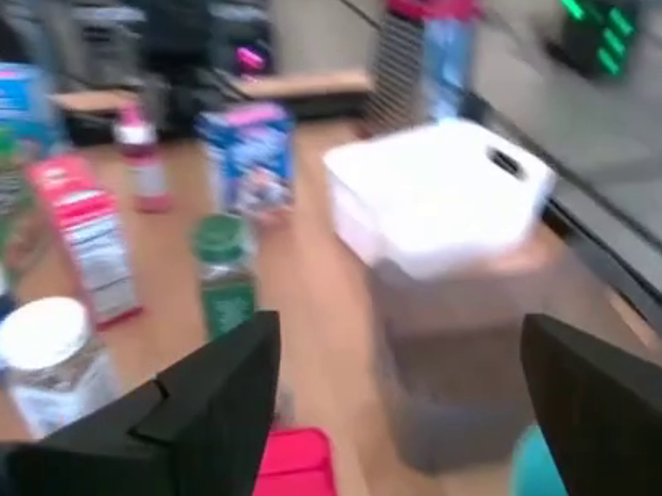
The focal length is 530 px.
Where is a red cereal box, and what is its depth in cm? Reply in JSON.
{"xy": [81, 202], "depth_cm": 37.7}
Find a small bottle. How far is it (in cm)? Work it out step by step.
Location: (135, 131)
Edge pixels: (126, 105), (158, 212)
Apparent size = √((158 - 126)² + (212 - 105)²) = 112 px
Real size ≈ 11.5 cm
Distance from the camera = focal length × real size / apparent size = 530 × 11.5 / 112 = 54.4 cm
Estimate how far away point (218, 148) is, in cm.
48.6
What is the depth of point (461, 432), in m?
0.352
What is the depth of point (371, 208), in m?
0.468
